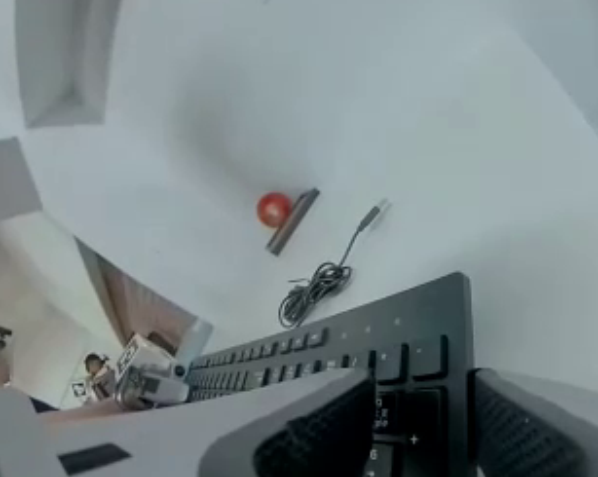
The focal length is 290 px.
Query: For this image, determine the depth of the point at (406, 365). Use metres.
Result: 0.11 m.
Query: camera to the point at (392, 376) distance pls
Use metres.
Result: 0.11 m.
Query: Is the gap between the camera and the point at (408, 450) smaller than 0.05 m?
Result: No.
